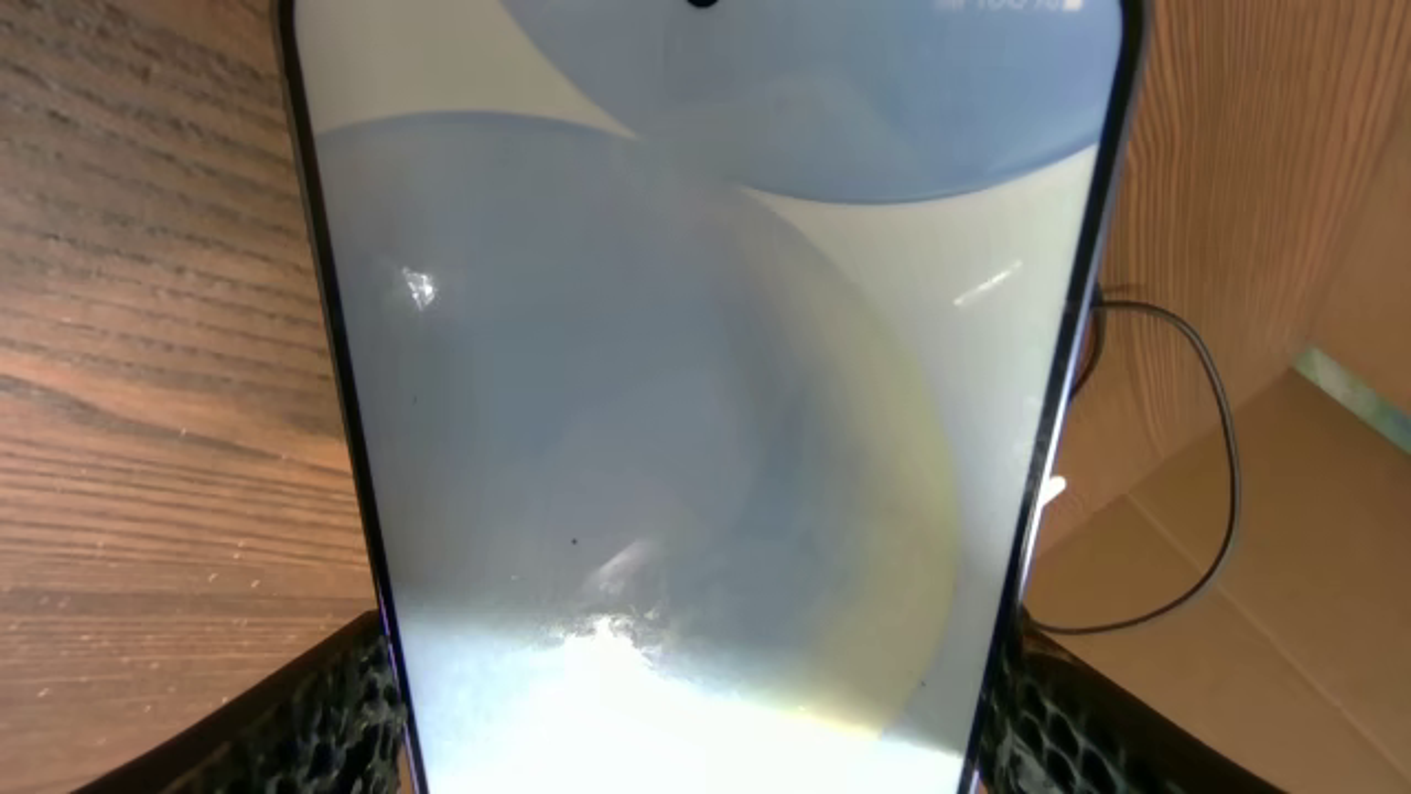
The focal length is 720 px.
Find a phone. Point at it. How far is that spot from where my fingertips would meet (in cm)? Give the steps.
Where the fingertips would meet: at (700, 652), depth ≈ 9.5 cm
Phone: at (708, 223), depth ≈ 6.7 cm
Ahead = object depth − fingertip depth = 6.7 − 9.5 = -2.8 cm
Right of the fingertips ≈ 0.1 cm
Down from the fingertips ≈ -5.0 cm
Total distance = √(ahead² + right² + down²) = √((-2.8)² + 0.1² + (-5.0)²) = 5.7 cm
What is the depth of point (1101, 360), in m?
0.43
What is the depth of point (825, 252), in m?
0.07
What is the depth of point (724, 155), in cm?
6.4
